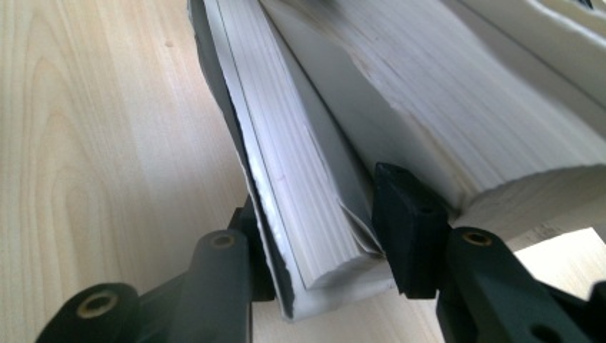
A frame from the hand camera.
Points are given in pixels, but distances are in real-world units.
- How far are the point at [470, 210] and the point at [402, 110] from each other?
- 3.2 centimeters
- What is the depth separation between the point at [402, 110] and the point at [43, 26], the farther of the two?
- 11.8 centimeters
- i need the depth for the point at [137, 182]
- 18.3 centimeters
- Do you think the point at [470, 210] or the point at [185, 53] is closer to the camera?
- the point at [470, 210]
